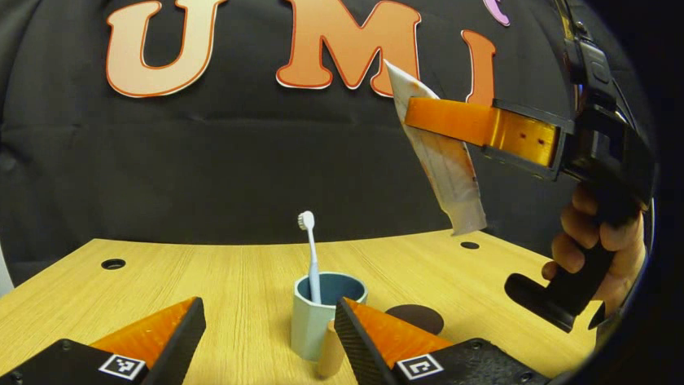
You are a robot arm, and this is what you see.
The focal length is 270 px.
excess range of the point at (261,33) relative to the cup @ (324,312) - 23 centimeters
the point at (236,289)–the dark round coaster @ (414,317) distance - 31 centimeters
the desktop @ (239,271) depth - 48 centimeters
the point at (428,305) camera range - 41 centimeters
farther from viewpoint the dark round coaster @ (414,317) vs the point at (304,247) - the point at (304,247)
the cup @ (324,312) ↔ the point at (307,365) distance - 10 centimeters
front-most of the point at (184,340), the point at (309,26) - the point at (184,340)
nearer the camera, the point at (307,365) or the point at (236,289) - the point at (307,365)
